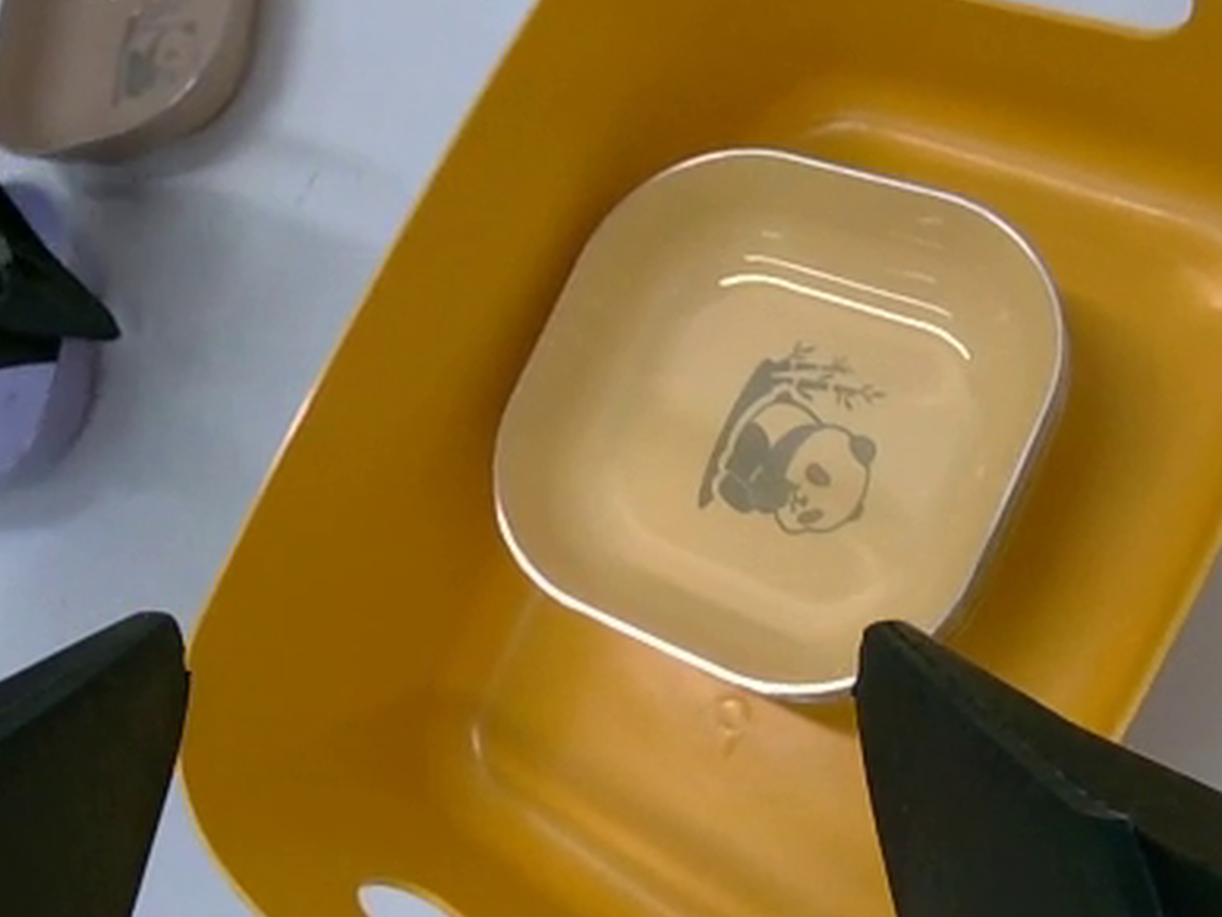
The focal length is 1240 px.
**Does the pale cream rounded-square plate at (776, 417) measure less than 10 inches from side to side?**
Yes

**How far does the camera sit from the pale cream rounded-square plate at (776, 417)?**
Approx. 36.6 centimetres

